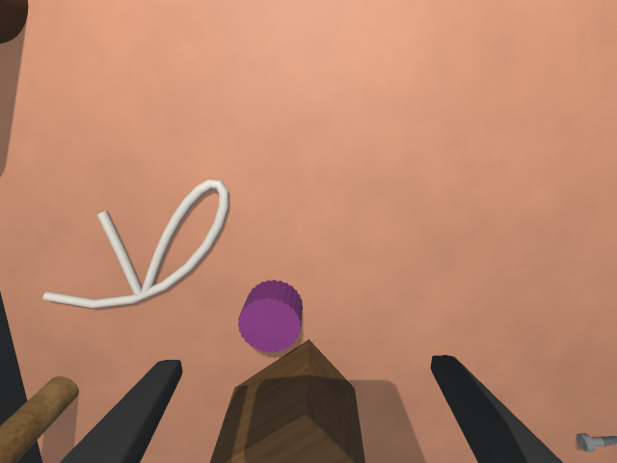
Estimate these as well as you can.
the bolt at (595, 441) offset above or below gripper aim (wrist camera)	down 15.1 centimeters
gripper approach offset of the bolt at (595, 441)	8.5 centimeters
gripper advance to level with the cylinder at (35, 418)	7.8 centimeters
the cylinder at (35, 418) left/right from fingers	left 18.2 centimeters
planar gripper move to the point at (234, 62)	left 3.8 centimeters, up 10.5 centimeters
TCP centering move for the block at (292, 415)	left 0.7 centimeters, down 7.5 centimeters
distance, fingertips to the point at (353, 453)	11.5 centimeters
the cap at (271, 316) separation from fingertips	9.1 centimeters
